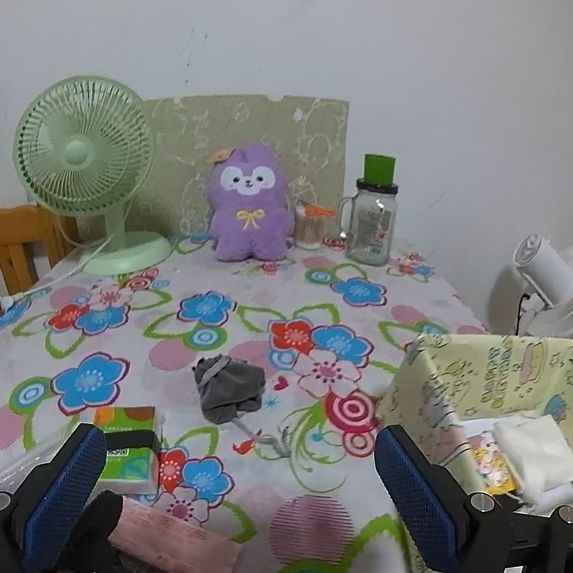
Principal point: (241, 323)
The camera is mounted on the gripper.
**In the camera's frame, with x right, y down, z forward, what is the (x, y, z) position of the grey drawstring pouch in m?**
(-0.007, 0.045, 0.284)

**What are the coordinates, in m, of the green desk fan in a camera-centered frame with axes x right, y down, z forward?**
(-0.210, -0.242, 0.390)

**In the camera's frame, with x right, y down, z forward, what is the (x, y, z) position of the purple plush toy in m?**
(0.012, -0.237, 0.541)

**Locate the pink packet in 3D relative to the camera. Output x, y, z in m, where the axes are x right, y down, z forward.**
(-0.027, 0.140, 0.185)

